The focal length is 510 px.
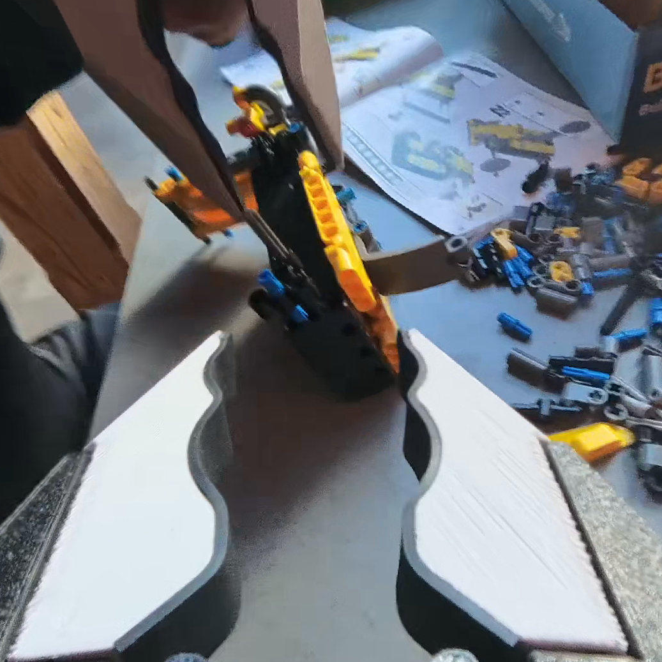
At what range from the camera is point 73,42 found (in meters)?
0.161

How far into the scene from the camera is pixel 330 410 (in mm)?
222

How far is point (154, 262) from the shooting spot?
33.6 centimetres

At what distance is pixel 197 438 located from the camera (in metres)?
0.093

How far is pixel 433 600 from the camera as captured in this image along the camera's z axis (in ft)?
0.218

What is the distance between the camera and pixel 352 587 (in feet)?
0.548

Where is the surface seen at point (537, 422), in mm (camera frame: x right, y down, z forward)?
(78, 36, 193)

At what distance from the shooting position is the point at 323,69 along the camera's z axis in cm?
16.2

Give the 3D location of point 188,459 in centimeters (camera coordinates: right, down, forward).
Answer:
(-2.5, 2.3, 8.7)

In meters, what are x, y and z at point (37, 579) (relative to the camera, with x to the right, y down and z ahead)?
(-0.040, 0.034, 0.065)

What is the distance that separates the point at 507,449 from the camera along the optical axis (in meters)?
0.092

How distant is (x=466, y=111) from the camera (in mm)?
352
